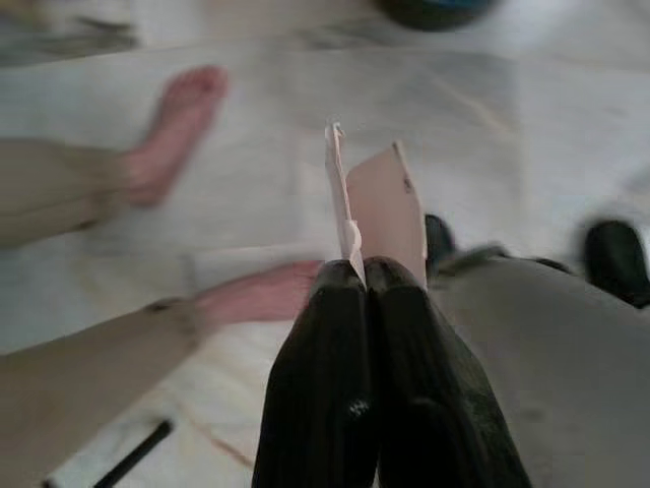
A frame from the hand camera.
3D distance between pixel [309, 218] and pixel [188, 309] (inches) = 8.7
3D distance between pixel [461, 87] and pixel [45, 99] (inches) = 31.7
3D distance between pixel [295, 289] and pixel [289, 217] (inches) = 4.5
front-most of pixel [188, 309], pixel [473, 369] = pixel [473, 369]
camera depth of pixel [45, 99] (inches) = 32.7
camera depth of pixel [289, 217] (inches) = 25.1
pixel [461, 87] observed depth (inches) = 23.4
